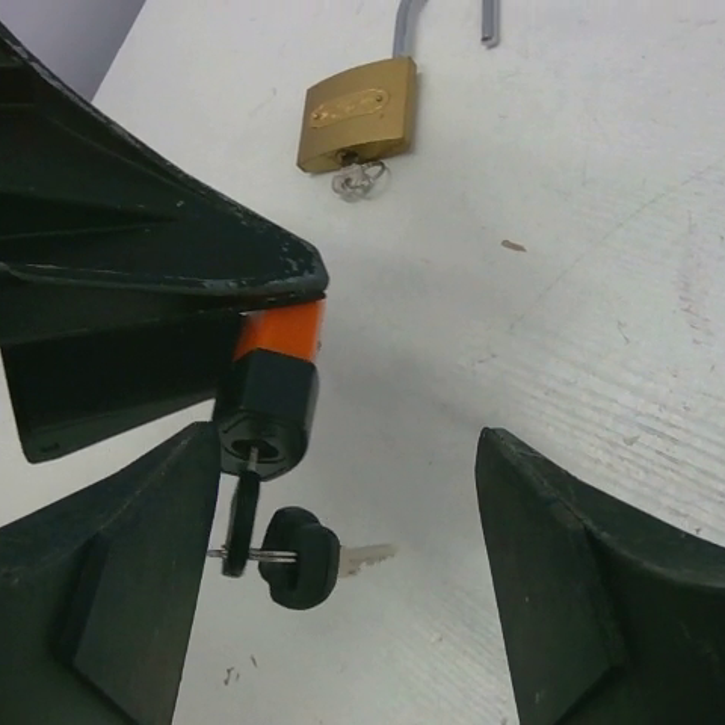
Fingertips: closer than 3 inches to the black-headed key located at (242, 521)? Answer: yes
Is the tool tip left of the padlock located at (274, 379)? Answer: no
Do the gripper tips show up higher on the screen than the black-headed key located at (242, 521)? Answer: yes
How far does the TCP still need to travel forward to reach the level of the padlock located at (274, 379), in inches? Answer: 0.5 inches
